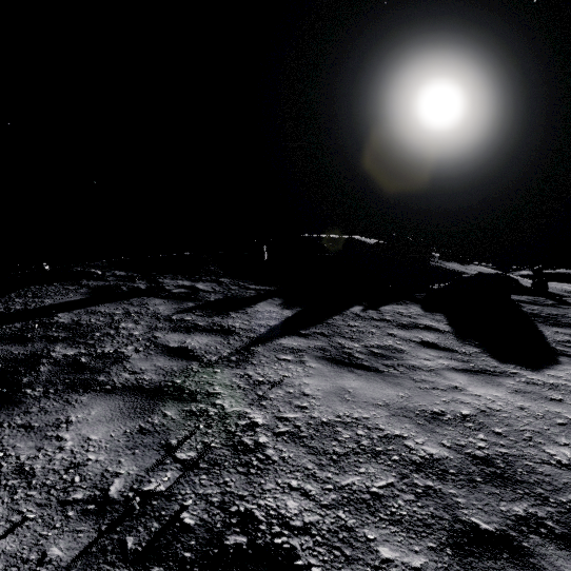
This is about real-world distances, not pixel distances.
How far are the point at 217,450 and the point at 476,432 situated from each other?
7.53 feet

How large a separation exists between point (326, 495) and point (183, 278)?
335 inches

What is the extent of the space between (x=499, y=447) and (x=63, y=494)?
3.29 metres

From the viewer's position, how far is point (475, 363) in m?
4.99

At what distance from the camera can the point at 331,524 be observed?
207 cm

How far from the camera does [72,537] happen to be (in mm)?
2003

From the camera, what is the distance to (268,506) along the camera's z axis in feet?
7.28

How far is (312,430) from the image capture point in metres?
3.06

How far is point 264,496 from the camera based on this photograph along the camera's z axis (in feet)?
7.54

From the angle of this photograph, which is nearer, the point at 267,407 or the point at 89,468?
the point at 89,468

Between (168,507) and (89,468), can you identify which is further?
(89,468)

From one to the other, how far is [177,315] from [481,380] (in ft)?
17.0

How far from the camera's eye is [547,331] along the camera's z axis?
7.14 metres

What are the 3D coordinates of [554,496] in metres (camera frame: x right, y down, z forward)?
(1.86, 1.46, 2.25)

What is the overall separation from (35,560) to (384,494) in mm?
2011

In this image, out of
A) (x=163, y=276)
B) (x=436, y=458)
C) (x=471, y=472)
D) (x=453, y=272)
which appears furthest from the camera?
(x=453, y=272)

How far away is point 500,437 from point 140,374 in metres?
3.87

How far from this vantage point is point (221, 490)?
236 centimetres

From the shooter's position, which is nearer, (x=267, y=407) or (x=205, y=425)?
(x=205, y=425)

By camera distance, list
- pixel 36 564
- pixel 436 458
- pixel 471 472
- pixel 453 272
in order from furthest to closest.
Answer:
pixel 453 272 > pixel 436 458 > pixel 471 472 > pixel 36 564

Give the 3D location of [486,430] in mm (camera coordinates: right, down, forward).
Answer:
(1857, 1341, 3037)

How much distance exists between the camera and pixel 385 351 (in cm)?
539

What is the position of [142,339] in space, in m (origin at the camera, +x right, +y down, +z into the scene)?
(-2.14, 0.83, 5.28)
